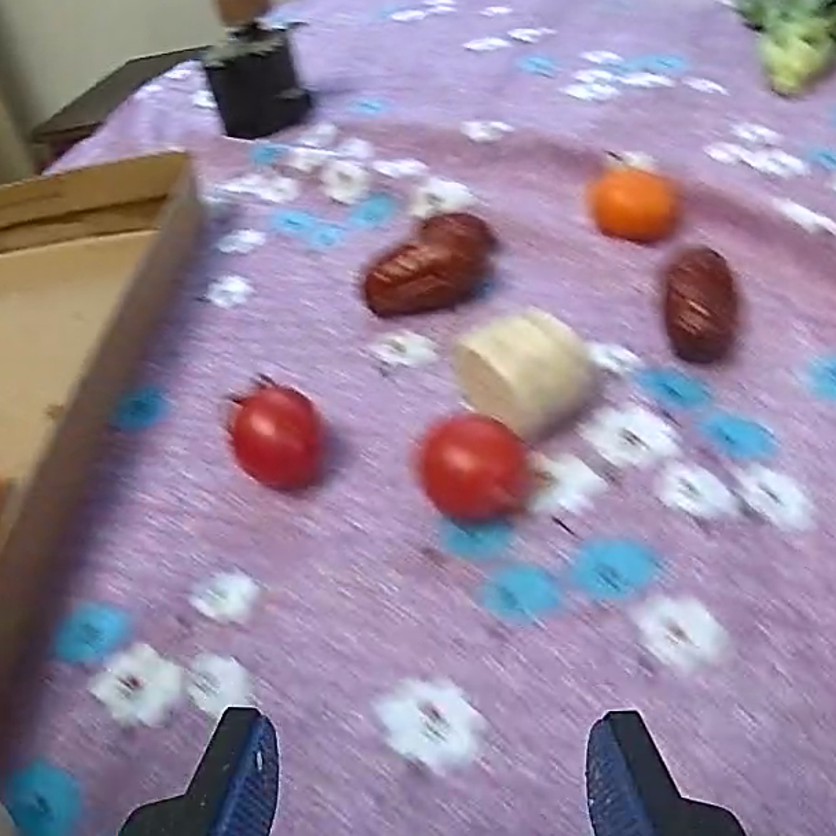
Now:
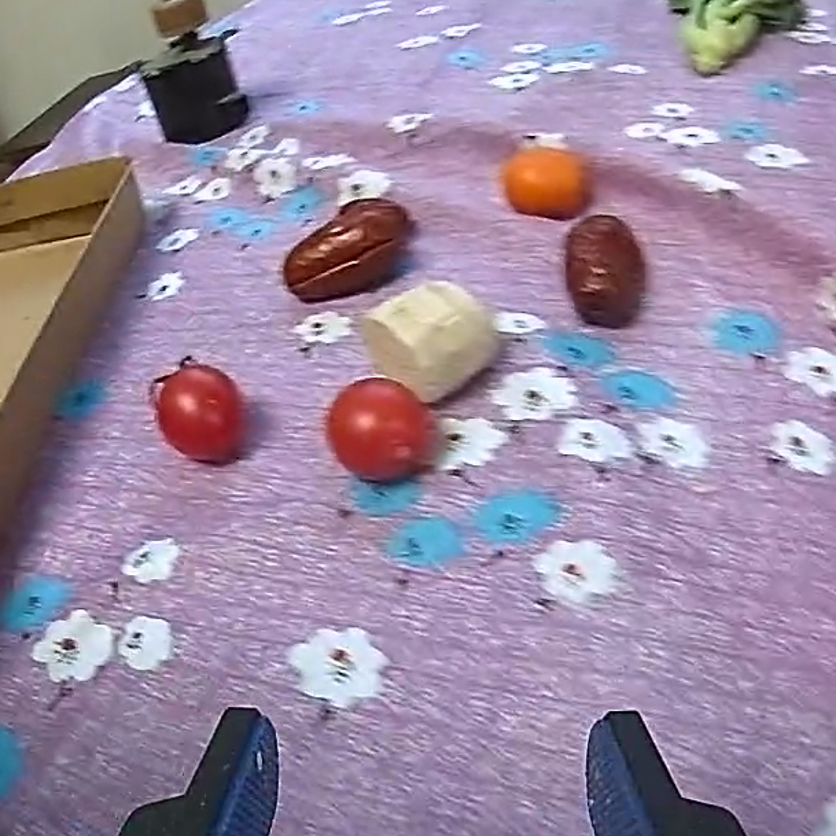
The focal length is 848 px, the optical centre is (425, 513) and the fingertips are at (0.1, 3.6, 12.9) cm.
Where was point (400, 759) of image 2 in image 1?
[495, 825]
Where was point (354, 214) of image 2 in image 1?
[437, 229]
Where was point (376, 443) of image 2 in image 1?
[469, 482]
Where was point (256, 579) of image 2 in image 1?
[337, 623]
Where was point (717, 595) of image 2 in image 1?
[819, 661]
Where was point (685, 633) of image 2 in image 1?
[788, 701]
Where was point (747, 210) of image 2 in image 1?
out of view
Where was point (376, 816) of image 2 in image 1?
out of view
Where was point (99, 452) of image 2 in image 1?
[161, 469]
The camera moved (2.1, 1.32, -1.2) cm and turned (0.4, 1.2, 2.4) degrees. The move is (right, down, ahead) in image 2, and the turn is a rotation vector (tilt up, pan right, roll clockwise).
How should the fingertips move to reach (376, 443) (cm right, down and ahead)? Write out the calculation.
Match in image 1: (469, 482)
Lens distortion: small
With the camera's turn undone = (469, 482) rotated by (-0.4, -1.2, -2.4) degrees = (450, 487)
Parallax in x = 450 - 376 = 74 px
Pixels from centre = 450 - 425 = 25 px
Depth = (focal length * move right - pixels from centre * move ahead) / parallax = (848 * 2.1 - 25 * (-1.2)) / 74 = (1780.8 - (-30)) / 74 = 1810.8 / 74 = 24.5 cm
Right of the camera = (x - centre x) * depth / focal length = (376 - 425) * 24.5 / 848 = -1.4 cm
Down from the camera = (y - centre y) * depth / focal length = (443 - 513) * 24.5 / 848 = -2.0 cm
Offset = (right, down, depth) - fingertips = (-1.4, -2.0, 24.5) - (0.1, 3.6, 12.9) = (-1.5, -5.6, 11.6) cm
Would the fingertips close on that exact spot? no
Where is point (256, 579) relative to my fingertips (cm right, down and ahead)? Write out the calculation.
Match in image 1: (337, 623)
Lens distortion: small
With the camera's turn undone = (337, 623) rotated by (-0.4, -1.2, -2.4) degrees = (324, 633)
Parallax in x = 324 - 256 = 68 px
Pixels from centre = 324 - 425 = -101 px
Depth = (focal length * move right - pixels from centre * move ahead) / parallax = (848 * 2.1 - (-101) * (-1.2)) / 68 = (1780.8 - 121.2) / 68 = 1659.6 / 68 = 24.4 cm
Right of the camera = (x - centre x) * depth / focal length = (256 - 425) * 24.4 / 848 = -4.9 cm
Down from the camera = (y - centre y) * depth / focal length = (579 - 513) * 24.4 / 848 = 1.9 cm
Offset = (right, down, depth) - fingertips = (-4.9, 1.9, 24.4) - (0.1, 3.6, 12.9) = (-5.0, -1.7, 11.5) cm
Would the fingertips close on that exact spot? no
